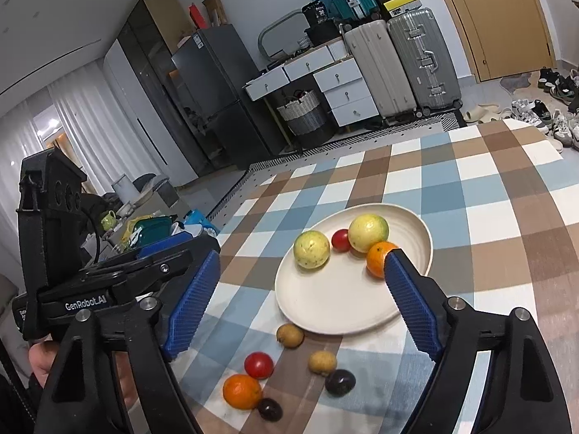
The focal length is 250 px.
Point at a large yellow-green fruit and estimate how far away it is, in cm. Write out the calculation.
Location: (369, 230)
Edge pixels: (349, 242), (385, 220)
Apparent size = √((385 − 349)² + (242 − 220)²) = 42 px
Real size ≈ 5.0 cm
Depth = focal length × real size / apparent size = 250 × 5.0 / 42 = 29.8 cm
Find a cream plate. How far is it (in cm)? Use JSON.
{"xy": [337, 299], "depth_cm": 27.3}
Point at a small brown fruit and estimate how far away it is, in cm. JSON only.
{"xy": [289, 334], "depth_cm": 23.4}
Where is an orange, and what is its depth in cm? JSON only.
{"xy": [241, 390], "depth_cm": 17.9}
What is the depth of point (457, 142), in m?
0.418
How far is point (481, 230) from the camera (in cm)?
24.6
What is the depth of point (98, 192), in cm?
259.0
